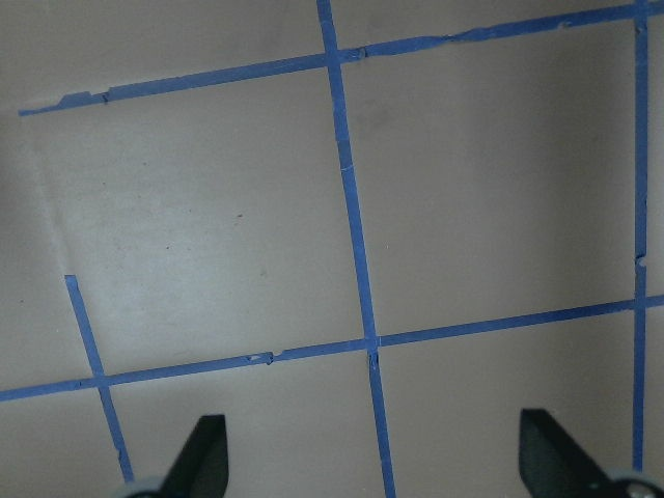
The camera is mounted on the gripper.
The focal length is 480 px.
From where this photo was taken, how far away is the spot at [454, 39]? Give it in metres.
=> 0.367 metres.
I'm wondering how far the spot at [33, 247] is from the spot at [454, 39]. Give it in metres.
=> 0.380 metres.
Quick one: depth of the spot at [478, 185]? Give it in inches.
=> 15.5 inches.
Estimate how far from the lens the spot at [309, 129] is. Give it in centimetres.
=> 38.2 centimetres.
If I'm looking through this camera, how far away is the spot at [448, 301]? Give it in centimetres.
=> 42.0 centimetres.
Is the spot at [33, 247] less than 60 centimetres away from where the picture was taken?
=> Yes.
